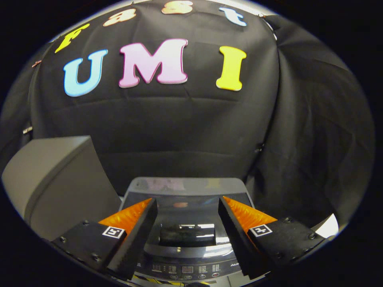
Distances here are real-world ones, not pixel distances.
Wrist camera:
direct distance point 129,233–point 135,69 - 20.3 inches
direct distance point 272,191–point 290,179 - 5.5 inches
direct distance point 178,74–point 264,152 - 22.9 inches
farther one between point 135,69 and point 264,152 - point 264,152
viewer distance to point 129,233 - 2.6 inches
point 272,191 camera distance - 21.9 inches
